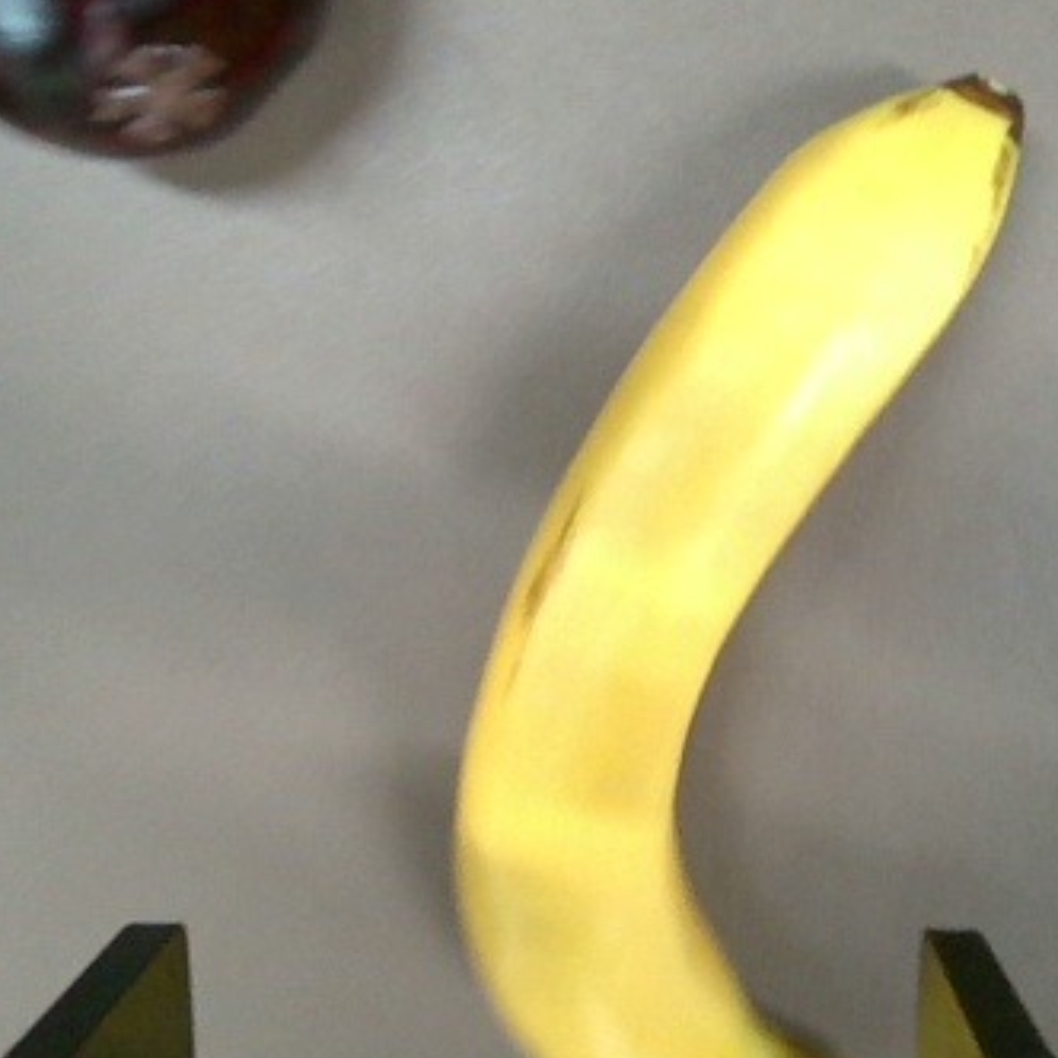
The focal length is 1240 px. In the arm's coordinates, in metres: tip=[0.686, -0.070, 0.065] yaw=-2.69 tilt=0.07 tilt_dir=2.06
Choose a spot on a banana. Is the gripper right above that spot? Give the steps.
Banana: at (801, 323)
Where the gripper would land: (566, 885)
Error right in the image: about 0.037 m
Error up in the image: about 0.088 m
Image right, in the arm's axes = (cos(yaw), sin(yaw)) = (cos(-2.69), sin(-2.69)) = (-0.900, -0.436)
Image up, in the arm's axes = (-sin(yaw), cos(yaw)) = (0.436, -0.900)
Move = error right * image right + error up * image up = 0.037 * (-0.900, -0.436) + 0.088 * (0.436, -0.900) = (0.005, -0.095) m
New position = tip + move = (0.686, -0.070) + (0.005, -0.095) = (0.691, -0.165) m
Distance to move = sqrt(0.005^2 + (-0.095)^2) = 0.095 m
Lined up (within 0.02 m)? 0.095 >= 0.02, so no
